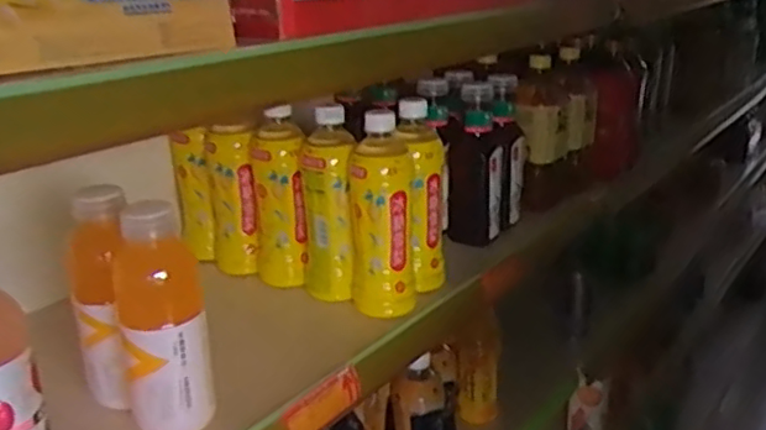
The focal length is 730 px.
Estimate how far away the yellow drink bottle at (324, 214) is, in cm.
77.6
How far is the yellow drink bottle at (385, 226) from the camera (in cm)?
75.3
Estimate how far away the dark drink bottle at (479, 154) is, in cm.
92.8
